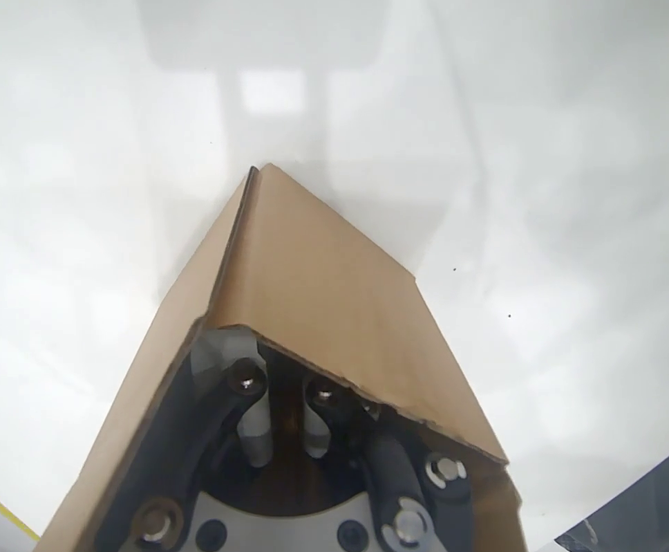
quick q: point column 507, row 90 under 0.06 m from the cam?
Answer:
Nope
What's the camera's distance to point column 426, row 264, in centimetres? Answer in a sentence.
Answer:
Along the camera's viewing axis, point column 426, row 264 is 14.8 cm out.
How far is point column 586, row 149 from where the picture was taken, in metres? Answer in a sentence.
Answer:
The depth of point column 586, row 149 is 0.130 m.
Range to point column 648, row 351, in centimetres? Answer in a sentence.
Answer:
Point column 648, row 351 sits 20.2 cm from the camera.
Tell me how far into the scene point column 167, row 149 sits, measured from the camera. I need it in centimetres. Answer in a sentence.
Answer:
The z-distance from the camera to point column 167, row 149 is 10.8 cm.
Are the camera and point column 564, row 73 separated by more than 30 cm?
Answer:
Nope
